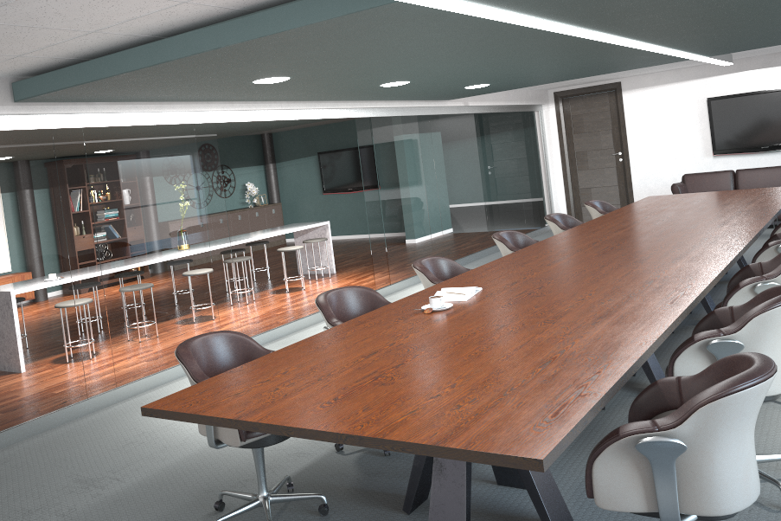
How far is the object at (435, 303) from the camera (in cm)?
351.8
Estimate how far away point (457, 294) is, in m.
3.770
